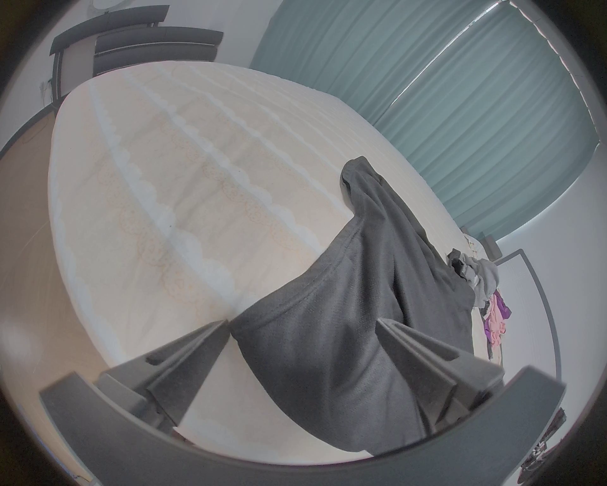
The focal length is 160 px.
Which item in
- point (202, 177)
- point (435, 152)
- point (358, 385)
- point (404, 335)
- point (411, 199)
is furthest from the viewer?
point (435, 152)

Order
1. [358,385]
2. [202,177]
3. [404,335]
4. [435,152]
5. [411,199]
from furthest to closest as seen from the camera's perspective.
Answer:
[435,152] > [411,199] > [202,177] > [358,385] > [404,335]

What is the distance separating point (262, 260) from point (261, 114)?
0.248 m

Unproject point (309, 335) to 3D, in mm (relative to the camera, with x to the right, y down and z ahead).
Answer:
(4, 60, 98)

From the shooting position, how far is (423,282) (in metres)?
0.202

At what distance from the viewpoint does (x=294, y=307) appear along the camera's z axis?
0.103 m

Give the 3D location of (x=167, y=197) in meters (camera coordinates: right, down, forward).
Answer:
(-0.098, -0.033, 0.095)

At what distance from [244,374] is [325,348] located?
2.10 inches

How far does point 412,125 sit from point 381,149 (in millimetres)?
1011

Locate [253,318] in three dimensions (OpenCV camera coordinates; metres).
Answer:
(-0.029, 0.043, 0.088)

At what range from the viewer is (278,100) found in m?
0.292

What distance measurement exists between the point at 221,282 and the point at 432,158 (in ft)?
5.687

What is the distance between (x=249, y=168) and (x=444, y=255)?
0.495 meters

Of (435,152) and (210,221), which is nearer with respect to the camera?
(210,221)

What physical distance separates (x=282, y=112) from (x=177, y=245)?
11.97 inches

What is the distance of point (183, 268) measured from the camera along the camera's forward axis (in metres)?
0.083

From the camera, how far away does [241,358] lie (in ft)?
0.248

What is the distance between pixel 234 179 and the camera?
0.133m

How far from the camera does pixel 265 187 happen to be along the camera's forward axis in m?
0.146

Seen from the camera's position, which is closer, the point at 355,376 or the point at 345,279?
the point at 355,376

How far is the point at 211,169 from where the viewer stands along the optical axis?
0.410 feet

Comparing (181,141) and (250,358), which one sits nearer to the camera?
(250,358)

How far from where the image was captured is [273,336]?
8.8cm
